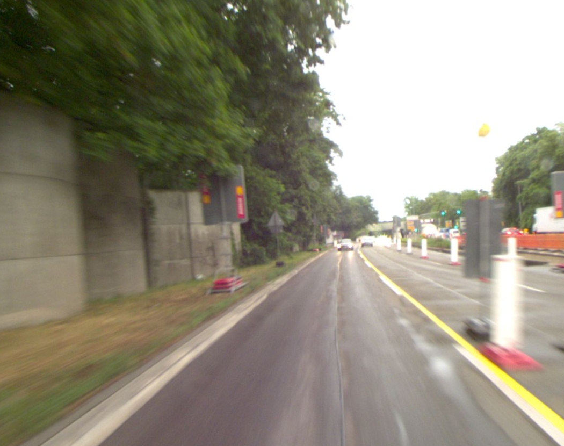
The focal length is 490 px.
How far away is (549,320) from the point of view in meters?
8.59

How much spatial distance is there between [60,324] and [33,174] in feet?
9.34

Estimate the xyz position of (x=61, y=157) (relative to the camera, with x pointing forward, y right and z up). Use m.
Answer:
(10.38, -4.34, 1.28)

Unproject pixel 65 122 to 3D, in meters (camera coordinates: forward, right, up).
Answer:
(10.69, -4.38, 2.03)

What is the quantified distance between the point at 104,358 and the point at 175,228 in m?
15.2

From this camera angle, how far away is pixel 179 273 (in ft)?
70.8

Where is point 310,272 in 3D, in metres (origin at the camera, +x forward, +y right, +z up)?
(23.11, 1.44, -2.36)

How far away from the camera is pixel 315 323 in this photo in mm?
9502

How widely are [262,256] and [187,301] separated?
581 inches

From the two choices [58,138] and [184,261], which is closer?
[58,138]

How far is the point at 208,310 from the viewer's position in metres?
10.6

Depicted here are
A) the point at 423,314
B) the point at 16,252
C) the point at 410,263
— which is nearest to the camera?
the point at 16,252

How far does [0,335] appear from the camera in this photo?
28.5 ft

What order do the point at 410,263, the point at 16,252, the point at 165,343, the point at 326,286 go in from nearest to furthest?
the point at 165,343, the point at 16,252, the point at 326,286, the point at 410,263

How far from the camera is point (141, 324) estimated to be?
30.9ft

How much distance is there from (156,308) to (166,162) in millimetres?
3447

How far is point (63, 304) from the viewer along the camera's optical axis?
10120 mm

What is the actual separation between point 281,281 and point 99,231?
6443mm

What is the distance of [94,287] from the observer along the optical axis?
512 inches

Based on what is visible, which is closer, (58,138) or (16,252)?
(16,252)

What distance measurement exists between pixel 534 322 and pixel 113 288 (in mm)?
10340

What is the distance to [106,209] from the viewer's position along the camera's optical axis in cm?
1346
